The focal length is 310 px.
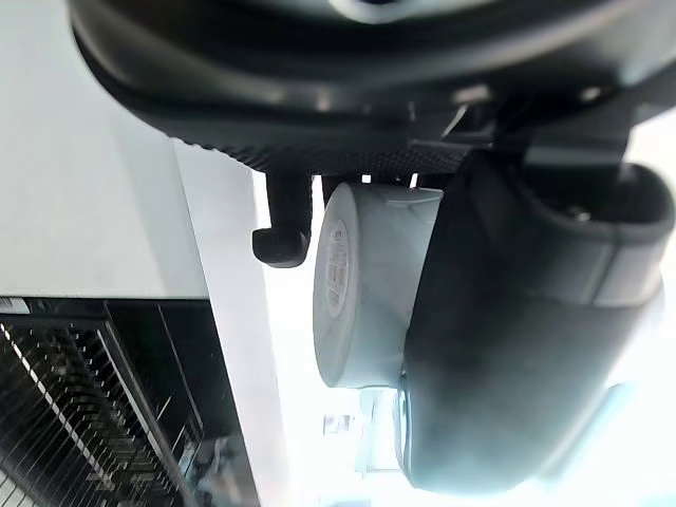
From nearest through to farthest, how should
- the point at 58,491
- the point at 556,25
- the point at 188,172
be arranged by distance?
the point at 556,25 < the point at 188,172 < the point at 58,491

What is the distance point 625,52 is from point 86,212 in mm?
283

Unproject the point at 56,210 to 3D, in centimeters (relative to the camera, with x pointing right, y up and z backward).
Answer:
(-20.7, 4.1, -21.8)

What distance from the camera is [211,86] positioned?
0.154ft

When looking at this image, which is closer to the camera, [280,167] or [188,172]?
[280,167]

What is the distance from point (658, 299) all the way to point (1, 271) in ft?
1.24

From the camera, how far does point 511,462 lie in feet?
0.22

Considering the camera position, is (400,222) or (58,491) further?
(58,491)

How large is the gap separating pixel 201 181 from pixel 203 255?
4.8cm

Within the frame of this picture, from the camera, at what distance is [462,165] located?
5.6cm

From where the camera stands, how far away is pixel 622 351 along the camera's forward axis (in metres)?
0.05

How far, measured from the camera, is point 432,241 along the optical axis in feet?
0.21

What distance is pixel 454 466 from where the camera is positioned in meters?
0.07

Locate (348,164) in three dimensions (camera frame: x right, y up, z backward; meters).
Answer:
(-0.001, 0.026, -0.078)

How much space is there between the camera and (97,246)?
0.23 meters

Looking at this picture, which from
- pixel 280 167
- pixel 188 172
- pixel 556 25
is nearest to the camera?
pixel 556 25

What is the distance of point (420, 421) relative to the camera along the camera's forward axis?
0.235 feet

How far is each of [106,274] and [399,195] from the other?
256 mm

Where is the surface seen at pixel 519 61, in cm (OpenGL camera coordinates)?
(2.2, 2.8, -4.2)

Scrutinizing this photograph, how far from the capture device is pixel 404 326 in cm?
8.2

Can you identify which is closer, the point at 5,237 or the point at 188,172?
the point at 188,172

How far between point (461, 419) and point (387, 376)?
0.083 feet

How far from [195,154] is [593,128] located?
0.18 metres
